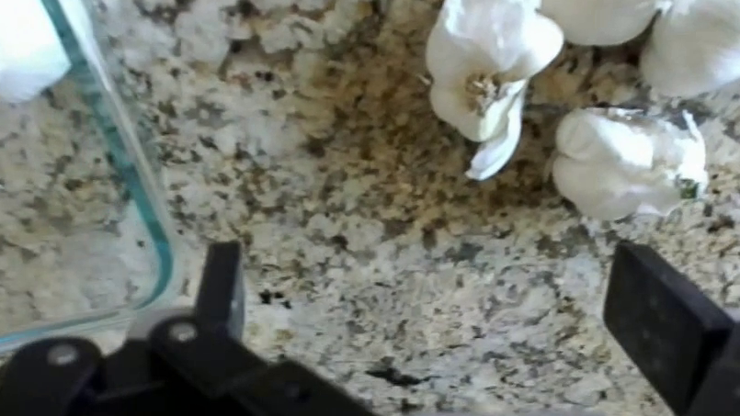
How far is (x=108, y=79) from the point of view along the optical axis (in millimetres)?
264

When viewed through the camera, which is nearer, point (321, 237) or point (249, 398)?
point (249, 398)

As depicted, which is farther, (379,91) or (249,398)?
(379,91)

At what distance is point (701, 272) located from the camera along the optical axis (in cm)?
31.7

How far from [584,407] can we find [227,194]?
0.689ft

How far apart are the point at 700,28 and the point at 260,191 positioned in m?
0.17

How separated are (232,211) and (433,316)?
0.11m

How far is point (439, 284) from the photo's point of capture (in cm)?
31.6

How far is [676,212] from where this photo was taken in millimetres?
303

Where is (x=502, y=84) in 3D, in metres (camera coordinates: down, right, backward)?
(-0.042, 0.044, -0.234)

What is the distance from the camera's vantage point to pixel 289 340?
32.8 centimetres

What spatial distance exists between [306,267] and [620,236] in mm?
139

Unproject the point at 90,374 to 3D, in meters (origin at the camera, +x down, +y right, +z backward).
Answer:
(0.025, -0.042, -0.098)

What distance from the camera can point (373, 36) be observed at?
0.859 feet

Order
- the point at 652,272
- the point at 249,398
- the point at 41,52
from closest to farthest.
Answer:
the point at 249,398 → the point at 652,272 → the point at 41,52

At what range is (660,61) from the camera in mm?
254

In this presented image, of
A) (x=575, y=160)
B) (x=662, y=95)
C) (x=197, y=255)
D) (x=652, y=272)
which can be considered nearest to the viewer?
(x=652, y=272)

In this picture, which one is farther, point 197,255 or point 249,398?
point 197,255

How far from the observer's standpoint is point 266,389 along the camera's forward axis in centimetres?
9.0

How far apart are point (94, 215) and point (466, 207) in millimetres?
165

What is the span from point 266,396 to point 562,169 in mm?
202

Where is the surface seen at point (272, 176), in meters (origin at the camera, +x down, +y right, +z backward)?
(-0.013, -0.042, -0.287)

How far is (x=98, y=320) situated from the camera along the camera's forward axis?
0.32 metres
